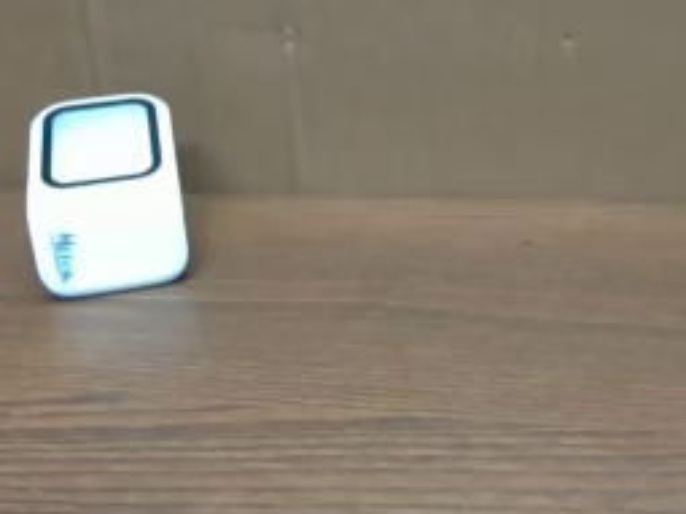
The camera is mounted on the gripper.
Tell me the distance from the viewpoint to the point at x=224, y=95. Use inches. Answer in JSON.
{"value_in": 25.3}
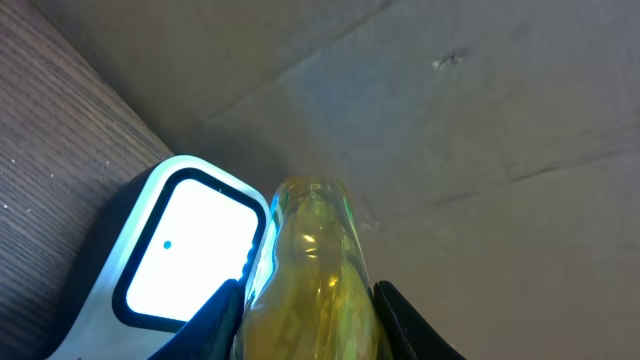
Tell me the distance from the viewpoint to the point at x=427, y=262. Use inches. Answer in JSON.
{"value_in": 11.3}
